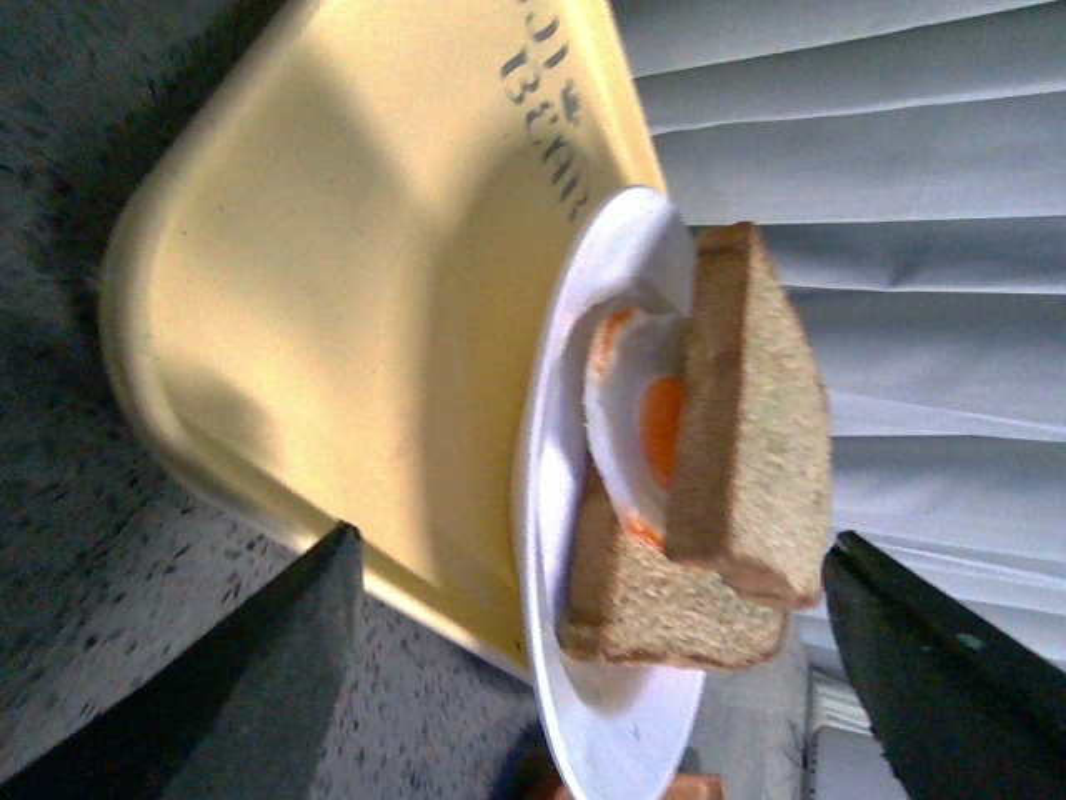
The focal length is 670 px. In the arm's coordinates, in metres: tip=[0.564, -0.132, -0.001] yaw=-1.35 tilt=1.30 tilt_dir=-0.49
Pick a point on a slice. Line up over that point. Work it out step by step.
Slice: at (750, 492)
Where the gripper would land: (270, 553)
Error right in the image ≈ 0.112 m
Error up in the image ≈ 0.026 m
Image right, in the arm's axes = (cos(yaw), sin(yaw)) = (cos(-1.35), sin(-1.35)) = (0.219, -0.976)
Image up, in the arm's axes = (-sin(yaw), cos(yaw)) = (0.976, 0.219)
Move = error right × image right + error up × image up = 0.112 × (0.219, -0.976) + 0.026 × (0.976, 0.219) = (0.050, -0.104) m
New position = tip + move = (0.564, -0.132) + (0.050, -0.104) = (0.614, -0.236) m
Distance to move = √(0.050² + (-0.104)²) = 0.115 m
Lined up to begin with (within 0.02 m)? 0.115 ≥ 0.02, so no
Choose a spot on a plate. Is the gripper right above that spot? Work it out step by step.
Plate: at (617, 720)
Where the gripper would land: (270, 553)
Error right in the image ≈ 0.136 m
Error up in the image ≈ -0.045 m
Image right, in the arm's axes = (cos(yaw), sin(yaw)) = (cos(-1.35), sin(-1.35)) = (0.219, -0.976)
Image up, in the arm's axes = (-sin(yaw), cos(yaw)) = (0.976, 0.219)
Move = error right × image right + error up × image up = 0.136 × (0.219, -0.976) + (-0.045) × (0.976, 0.219) = (-0.014, -0.143) m
New position = tip + move = (0.564, -0.132) + (-0.014, -0.143) = (0.550, -0.275) m
Distance to move = √((-0.014)² + (-0.143)²) = 0.144 m
Lined up (within 0.02 m)? 0.144 ≥ 0.02, so no
